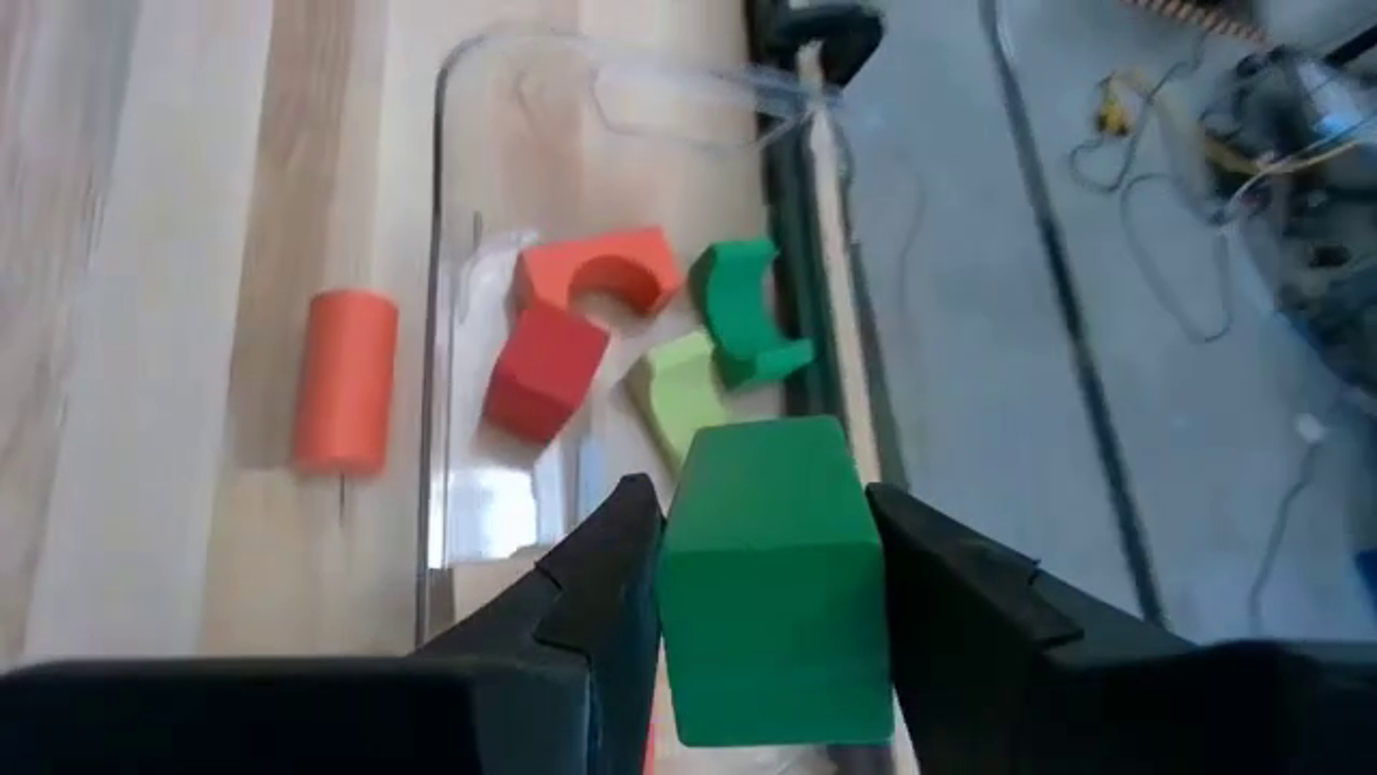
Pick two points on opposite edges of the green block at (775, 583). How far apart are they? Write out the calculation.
Physical size ≈ 2.8 cm
Edge pixels: (657, 591), (882, 577)
Size in the image = √((882 - 657)² + (591 - 577)²) = 225 px
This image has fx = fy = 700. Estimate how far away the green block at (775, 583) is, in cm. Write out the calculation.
Distance from the camera = focal length × physical size / size in the image = 700 × 2.8 / 225 = 8.7 cm
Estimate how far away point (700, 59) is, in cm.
37.4
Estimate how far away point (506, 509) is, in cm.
27.0
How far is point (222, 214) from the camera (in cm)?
26.2
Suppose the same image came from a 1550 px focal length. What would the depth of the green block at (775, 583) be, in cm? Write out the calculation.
Distance from the camera = focal length × physical size / size in the image = 1550 × 2.8 / 225 = 19.3 cm
